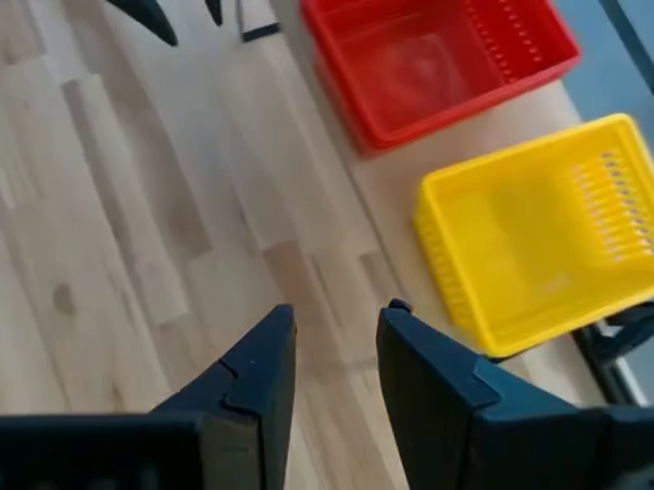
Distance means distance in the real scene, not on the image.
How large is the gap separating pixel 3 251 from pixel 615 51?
204.2 cm

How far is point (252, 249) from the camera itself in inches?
17.87

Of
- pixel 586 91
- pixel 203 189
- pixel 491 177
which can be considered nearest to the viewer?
pixel 491 177

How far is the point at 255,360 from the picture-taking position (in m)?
0.073

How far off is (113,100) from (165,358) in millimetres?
281

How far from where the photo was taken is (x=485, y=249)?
0.329m

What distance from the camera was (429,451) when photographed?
7.6 cm

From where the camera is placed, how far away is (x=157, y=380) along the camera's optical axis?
0.409 meters

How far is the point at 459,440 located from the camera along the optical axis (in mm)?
66

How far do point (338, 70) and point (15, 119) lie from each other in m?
0.364

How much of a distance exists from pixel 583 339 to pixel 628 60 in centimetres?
168.9

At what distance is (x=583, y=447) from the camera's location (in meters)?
0.043

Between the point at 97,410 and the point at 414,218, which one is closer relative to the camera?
the point at 414,218

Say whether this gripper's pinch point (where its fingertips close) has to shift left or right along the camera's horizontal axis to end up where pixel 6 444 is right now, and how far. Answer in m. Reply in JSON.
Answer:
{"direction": "left", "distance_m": 0.028}

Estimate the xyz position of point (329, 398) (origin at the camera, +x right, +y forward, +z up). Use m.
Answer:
(0.001, 0.435, -0.151)

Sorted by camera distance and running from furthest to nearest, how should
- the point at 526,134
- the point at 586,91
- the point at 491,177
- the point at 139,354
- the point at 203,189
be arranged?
the point at 586,91
the point at 203,189
the point at 139,354
the point at 526,134
the point at 491,177

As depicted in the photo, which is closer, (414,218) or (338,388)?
(414,218)

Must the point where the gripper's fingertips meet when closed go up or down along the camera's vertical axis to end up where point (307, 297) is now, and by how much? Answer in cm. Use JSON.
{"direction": "down", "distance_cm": 3.5}

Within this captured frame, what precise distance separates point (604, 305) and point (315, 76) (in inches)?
9.96

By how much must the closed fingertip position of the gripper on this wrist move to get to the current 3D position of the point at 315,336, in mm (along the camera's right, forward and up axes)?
(-15, 337, -74)

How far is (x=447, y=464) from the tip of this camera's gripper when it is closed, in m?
0.045

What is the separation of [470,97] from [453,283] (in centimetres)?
16.2

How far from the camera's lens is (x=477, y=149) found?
13.87 inches

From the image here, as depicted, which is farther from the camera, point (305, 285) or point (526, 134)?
point (305, 285)

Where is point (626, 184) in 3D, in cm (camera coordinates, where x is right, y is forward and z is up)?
(20.1, 31.0, 4.1)

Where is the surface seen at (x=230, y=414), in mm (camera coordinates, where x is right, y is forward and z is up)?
(-13, 56, -22)

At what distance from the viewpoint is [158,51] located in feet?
1.581
